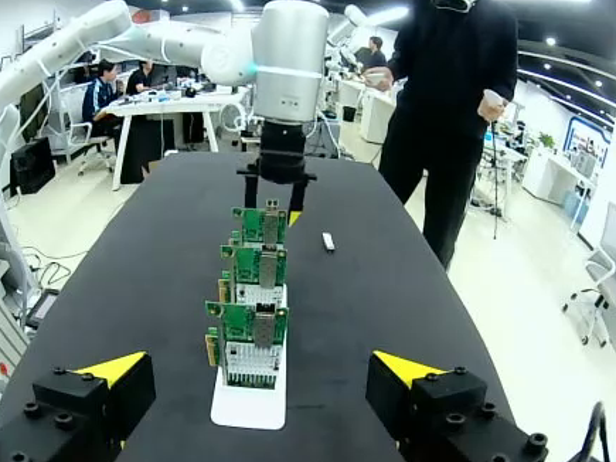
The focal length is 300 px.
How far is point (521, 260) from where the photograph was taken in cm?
208.2

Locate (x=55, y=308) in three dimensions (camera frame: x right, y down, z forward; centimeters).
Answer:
(-38.9, 11.5, 33.2)

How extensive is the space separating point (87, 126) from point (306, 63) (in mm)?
3412

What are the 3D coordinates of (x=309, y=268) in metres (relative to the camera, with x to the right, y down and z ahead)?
(0.003, 0.061, 0.491)

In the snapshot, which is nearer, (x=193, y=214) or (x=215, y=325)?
(x=215, y=325)

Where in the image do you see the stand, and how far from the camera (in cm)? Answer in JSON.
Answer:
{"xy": [248, 406], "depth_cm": 27.9}

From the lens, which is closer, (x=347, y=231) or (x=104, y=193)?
(x=347, y=231)

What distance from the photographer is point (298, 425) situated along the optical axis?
0.881 feet

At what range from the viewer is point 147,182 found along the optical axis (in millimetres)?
715

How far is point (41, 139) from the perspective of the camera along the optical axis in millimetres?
2214

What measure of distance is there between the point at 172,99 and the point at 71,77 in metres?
2.517

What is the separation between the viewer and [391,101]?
137.60 inches

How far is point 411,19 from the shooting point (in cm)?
89.6

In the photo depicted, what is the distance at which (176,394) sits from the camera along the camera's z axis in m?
0.276

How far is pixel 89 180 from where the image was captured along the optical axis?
241.1cm

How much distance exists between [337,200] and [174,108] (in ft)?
6.412

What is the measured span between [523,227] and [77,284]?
11.628ft

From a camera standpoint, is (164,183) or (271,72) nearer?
(271,72)
